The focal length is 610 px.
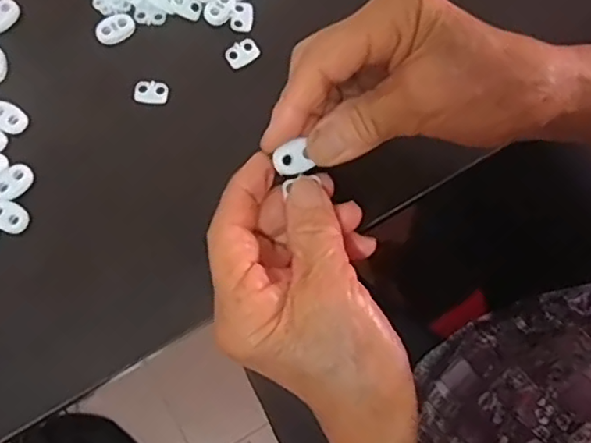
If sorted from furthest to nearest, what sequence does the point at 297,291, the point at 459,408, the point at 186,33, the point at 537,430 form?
1. the point at 459,408
2. the point at 186,33
3. the point at 537,430
4. the point at 297,291

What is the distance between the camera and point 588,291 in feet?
1.480

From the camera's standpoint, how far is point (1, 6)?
355 mm

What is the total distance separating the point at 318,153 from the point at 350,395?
10.4cm

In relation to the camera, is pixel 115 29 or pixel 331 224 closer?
pixel 331 224

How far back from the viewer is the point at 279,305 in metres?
0.240

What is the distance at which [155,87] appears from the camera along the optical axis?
34.7 cm

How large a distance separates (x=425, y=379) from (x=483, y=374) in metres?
0.068

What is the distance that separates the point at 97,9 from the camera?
14.10 inches

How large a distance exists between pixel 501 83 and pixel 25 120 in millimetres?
254

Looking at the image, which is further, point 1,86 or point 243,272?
point 1,86

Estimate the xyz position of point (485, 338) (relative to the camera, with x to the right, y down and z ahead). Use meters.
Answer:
(0.138, 0.085, 0.442)

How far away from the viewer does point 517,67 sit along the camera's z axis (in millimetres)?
239

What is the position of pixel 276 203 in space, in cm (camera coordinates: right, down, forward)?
(-0.9, -0.8, 28.0)

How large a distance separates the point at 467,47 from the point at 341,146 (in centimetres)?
6.6

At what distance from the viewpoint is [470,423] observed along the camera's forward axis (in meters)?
0.379

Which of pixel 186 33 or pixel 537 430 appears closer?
pixel 537 430

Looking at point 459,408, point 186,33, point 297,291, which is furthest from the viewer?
point 459,408

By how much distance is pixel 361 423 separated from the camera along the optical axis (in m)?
0.241

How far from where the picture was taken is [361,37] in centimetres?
24.5

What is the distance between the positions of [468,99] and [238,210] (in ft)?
0.342

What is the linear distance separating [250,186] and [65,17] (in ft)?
0.594

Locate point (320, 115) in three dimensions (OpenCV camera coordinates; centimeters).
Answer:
(1.2, -5.0, 28.4)
